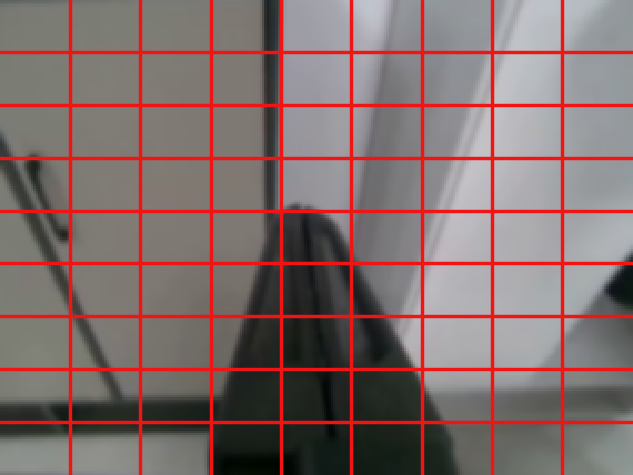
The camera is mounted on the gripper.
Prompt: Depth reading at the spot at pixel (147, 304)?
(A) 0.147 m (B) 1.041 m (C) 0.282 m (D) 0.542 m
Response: (D) 0.542 m

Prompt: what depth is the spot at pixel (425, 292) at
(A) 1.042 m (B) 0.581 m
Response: (B) 0.581 m

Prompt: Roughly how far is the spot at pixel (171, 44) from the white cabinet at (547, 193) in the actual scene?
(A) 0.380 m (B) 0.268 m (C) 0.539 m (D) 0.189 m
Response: (A) 0.380 m

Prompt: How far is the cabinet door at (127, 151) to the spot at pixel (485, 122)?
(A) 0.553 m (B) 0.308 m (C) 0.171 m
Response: (B) 0.308 m

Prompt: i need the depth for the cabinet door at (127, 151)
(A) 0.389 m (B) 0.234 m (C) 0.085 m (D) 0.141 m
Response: (A) 0.389 m

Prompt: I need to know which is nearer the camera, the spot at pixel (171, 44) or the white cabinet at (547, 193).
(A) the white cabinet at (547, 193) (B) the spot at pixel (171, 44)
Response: (B) the spot at pixel (171, 44)

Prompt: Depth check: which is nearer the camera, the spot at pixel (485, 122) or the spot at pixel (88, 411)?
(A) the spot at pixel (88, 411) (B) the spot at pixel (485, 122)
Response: (B) the spot at pixel (485, 122)

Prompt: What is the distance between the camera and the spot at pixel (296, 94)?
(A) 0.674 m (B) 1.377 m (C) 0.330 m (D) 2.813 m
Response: (A) 0.674 m

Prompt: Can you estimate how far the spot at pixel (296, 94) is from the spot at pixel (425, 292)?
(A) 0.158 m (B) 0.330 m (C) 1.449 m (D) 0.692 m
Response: (B) 0.330 m

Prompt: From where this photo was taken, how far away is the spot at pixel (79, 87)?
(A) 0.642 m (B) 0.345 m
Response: (B) 0.345 m

